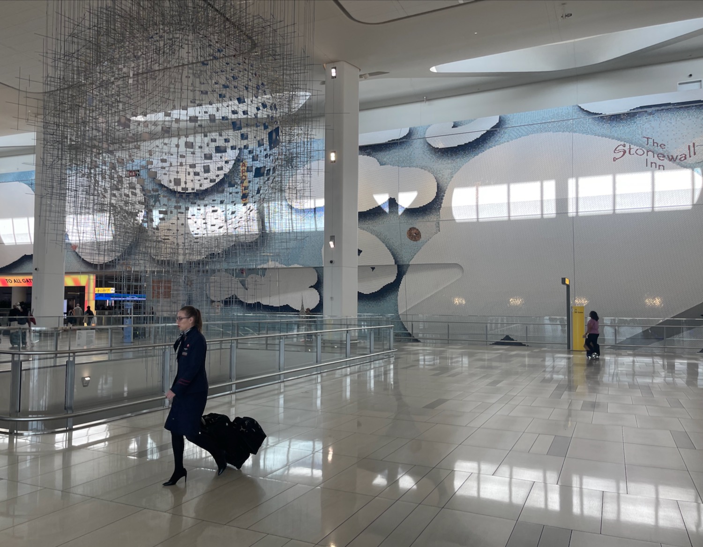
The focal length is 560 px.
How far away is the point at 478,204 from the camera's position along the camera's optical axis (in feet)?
62.2

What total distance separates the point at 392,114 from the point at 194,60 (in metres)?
15.5

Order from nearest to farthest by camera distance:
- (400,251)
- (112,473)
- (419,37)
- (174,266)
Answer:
(112,473) → (174,266) → (419,37) → (400,251)

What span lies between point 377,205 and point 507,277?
17.9 feet

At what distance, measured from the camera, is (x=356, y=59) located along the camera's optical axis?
14383 mm

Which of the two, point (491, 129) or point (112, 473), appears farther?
point (491, 129)

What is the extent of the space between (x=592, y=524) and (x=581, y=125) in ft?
54.0

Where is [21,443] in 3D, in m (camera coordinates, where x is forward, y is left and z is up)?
(5.06, 2.96, -1.52)

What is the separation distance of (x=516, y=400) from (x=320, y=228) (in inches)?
591

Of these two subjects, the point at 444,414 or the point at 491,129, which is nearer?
the point at 444,414

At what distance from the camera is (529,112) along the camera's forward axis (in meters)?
18.2

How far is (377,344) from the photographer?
1292 centimetres

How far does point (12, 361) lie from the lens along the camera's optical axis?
5484mm

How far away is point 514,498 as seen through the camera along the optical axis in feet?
12.2

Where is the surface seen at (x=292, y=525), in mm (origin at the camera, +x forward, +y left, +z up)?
(3252, 339, -1452)

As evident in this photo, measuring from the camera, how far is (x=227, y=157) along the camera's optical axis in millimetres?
6230

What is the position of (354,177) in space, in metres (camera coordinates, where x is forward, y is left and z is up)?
(14.93, -0.07, 2.54)

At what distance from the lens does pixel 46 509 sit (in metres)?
3.48

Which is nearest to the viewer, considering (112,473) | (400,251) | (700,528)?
(700,528)

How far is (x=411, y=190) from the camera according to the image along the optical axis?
792 inches

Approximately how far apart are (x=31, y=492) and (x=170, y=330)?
22.7 feet

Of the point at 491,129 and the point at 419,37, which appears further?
the point at 491,129

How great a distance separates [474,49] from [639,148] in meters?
6.43
